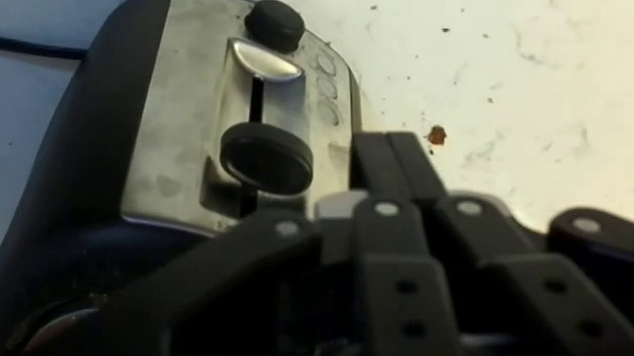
I want to know how far the knob located at column 274, row 23 is from the camera.
(1) 0.54 m
(2) 0.20 m
(3) 0.33 m
Answer: (3) 0.33 m
how far is the knob located at column 274, row 23 from the surface at column 369, row 209 in real life
(1) 0.38 m
(2) 0.22 m
Answer: (2) 0.22 m
what's the gap in depth from the surface at column 153, row 136 to the surface at column 529, row 31
(1) 0.24 m
(2) 0.13 m
Answer: (2) 0.13 m
Determine whether the surface at column 215, row 59 or the surface at column 457, row 34 is closer to the camera.
(1) the surface at column 215, row 59
(2) the surface at column 457, row 34
Answer: (1) the surface at column 215, row 59
please estimate depth for the surface at column 369, row 209
(1) 0.07 m
(2) 0.13 m
Answer: (2) 0.13 m
From this vantage point, how far off is the surface at column 309, row 246?
(1) 0.07 m
(2) 0.12 m
(3) 0.04 m
(4) 0.02 m
Answer: (2) 0.12 m
How far away does the surface at column 61, row 88 sit from the point where this was shot?
(1) 0.41 m
(2) 0.22 m
Answer: (1) 0.41 m
